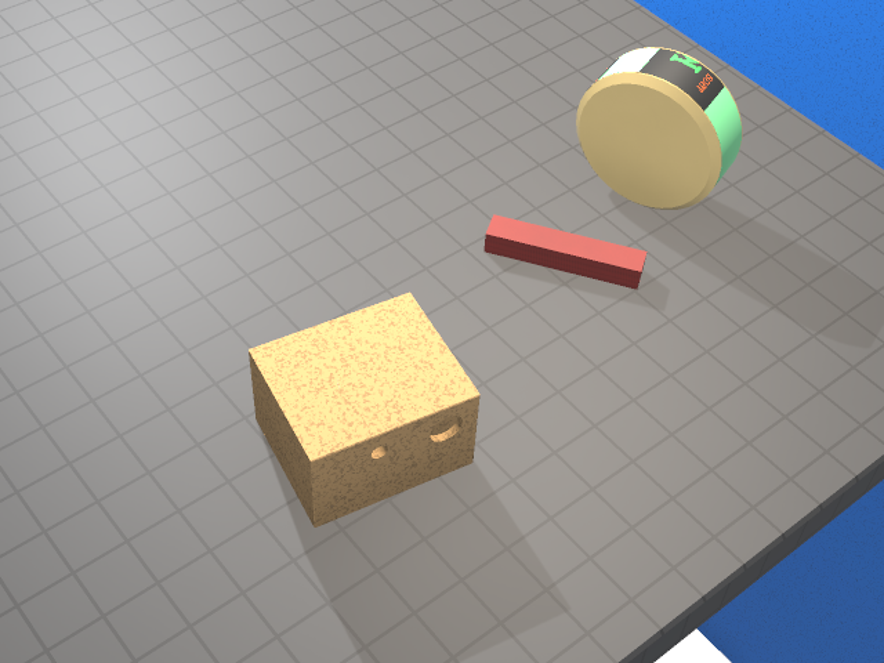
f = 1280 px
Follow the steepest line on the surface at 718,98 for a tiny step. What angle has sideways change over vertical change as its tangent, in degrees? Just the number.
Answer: 50
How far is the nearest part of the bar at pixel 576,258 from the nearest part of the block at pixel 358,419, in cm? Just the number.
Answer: 9
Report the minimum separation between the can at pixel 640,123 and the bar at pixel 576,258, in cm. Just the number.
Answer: 4
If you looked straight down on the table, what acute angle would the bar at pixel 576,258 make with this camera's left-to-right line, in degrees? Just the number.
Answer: 17
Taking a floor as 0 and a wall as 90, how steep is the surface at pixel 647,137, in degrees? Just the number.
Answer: 90
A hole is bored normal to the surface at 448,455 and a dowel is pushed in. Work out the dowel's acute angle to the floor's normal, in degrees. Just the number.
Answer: 90
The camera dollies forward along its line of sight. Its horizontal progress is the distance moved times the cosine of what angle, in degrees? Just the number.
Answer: 49
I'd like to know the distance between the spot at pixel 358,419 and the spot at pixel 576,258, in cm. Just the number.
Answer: 18
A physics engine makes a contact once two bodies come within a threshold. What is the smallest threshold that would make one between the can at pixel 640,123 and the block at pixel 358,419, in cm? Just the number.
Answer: 16
